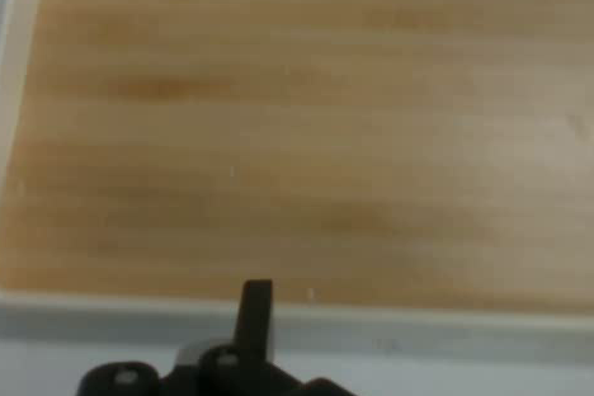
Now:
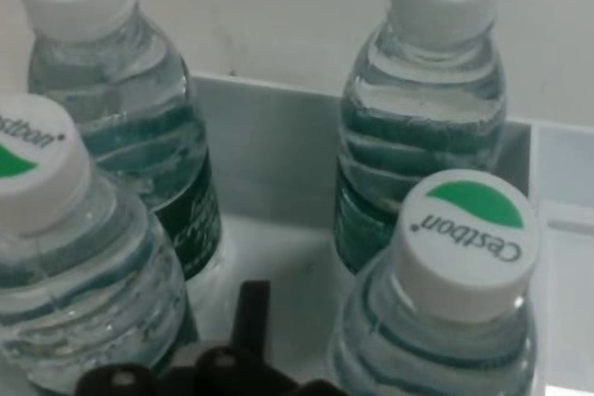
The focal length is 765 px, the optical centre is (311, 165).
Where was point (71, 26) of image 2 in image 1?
out of view
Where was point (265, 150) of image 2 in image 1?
out of view
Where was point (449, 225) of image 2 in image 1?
out of view
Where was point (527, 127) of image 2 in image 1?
out of view
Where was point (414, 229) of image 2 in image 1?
out of view
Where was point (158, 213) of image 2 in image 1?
out of view
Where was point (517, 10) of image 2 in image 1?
out of view
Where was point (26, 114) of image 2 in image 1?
out of view
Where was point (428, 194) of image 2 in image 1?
out of view
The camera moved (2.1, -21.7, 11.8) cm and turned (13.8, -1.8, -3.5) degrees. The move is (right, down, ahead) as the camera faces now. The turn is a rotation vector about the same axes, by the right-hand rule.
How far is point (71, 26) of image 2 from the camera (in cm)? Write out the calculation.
Same point in image 1: out of view, so can't triangulate
Depth ≈ 22.2 cm
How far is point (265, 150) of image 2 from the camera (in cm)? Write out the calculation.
Same point in image 1: out of view, so can't triangulate
Depth ≈ 37.0 cm
